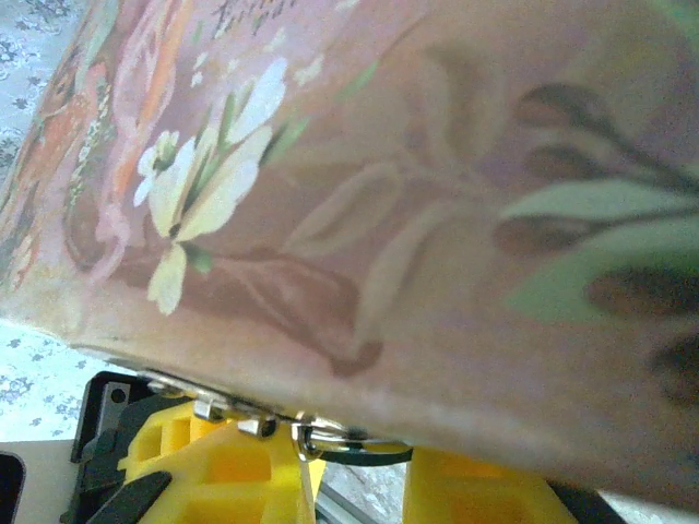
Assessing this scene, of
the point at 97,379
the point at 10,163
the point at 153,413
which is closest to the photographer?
the point at 153,413

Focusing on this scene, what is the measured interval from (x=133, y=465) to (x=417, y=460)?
0.11m

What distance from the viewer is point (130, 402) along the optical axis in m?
0.18

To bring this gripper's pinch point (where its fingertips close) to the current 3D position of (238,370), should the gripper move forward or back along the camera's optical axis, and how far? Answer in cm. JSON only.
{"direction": "back", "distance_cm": 2.2}

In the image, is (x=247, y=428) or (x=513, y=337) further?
(x=247, y=428)

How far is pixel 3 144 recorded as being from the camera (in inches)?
19.86

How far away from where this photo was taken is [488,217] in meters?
0.06

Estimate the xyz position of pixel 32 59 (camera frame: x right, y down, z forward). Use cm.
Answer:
(-38.6, -24.6, 51.2)

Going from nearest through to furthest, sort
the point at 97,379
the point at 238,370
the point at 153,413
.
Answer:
the point at 238,370
the point at 153,413
the point at 97,379

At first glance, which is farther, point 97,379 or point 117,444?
point 97,379

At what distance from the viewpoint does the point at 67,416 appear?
59.7 cm

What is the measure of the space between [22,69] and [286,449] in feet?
2.09

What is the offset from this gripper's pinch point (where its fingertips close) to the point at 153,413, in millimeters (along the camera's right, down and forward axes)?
(-69, 17, 53)

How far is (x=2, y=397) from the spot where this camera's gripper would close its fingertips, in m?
0.65

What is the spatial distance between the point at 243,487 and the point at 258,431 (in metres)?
0.01

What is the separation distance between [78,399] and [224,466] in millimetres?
674

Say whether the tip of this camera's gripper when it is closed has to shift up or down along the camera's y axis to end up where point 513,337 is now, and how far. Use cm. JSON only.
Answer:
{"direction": "up", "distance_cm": 2.6}

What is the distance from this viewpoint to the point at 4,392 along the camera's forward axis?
54.2 cm

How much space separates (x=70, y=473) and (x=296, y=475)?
0.14 m

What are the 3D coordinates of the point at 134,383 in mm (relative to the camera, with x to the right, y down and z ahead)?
(-95, 53, 186)

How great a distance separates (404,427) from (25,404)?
68.9 cm

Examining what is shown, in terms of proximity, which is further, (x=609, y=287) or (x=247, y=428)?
(x=247, y=428)

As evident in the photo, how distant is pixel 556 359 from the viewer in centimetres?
5.1

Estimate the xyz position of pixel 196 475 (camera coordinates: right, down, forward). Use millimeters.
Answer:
(-23, 32, 63)

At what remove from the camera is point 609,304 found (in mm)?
50

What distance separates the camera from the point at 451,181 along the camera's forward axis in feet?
0.21

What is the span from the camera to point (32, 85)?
0.52 meters
